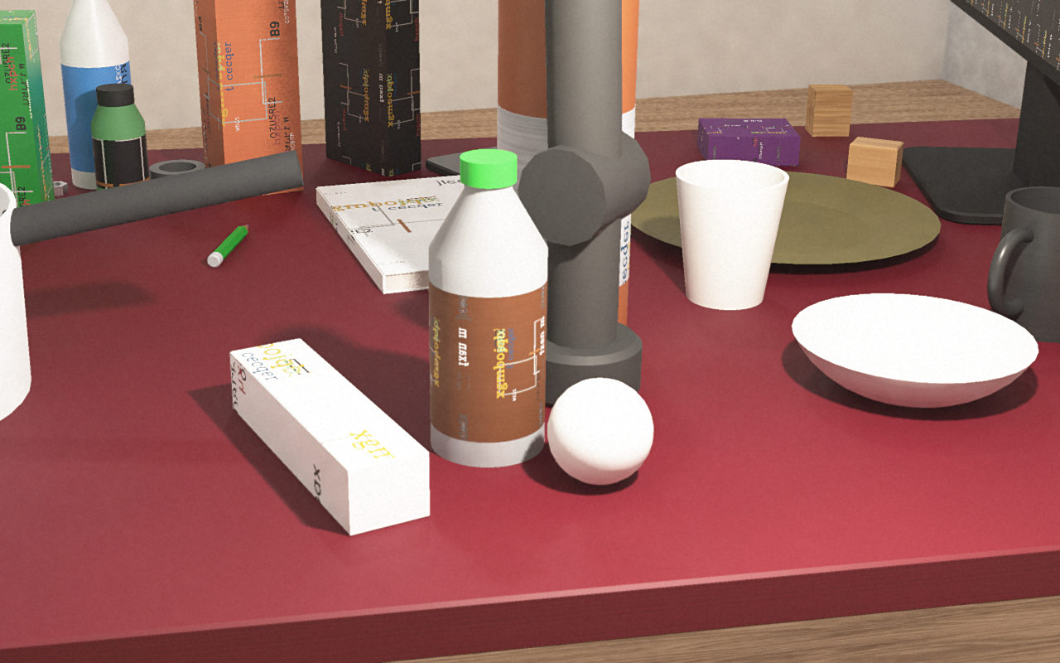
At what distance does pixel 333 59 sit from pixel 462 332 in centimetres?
64.1

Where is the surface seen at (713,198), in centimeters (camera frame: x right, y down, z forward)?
(12.4, -9.0, 103.9)

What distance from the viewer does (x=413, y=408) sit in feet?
3.005

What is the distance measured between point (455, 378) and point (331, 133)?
644mm

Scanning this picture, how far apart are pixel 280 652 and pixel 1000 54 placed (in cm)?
467.7

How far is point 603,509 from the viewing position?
80.1cm

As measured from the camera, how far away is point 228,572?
2.419 ft

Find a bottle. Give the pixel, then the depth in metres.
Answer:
[118,137], 1.262 metres

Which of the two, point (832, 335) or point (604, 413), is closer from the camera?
point (604, 413)

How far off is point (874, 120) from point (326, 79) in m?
3.573

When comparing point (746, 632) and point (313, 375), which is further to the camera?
point (746, 632)

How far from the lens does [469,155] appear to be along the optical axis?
0.815 m

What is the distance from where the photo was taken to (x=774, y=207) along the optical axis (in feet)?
3.449

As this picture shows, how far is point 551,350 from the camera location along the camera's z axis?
0.910 m

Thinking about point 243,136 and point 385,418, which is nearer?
point 385,418

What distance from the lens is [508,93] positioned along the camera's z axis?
95.5cm

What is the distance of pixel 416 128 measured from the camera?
1.385m

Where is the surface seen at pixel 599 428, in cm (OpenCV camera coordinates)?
(3.6, 5.0, 79.5)
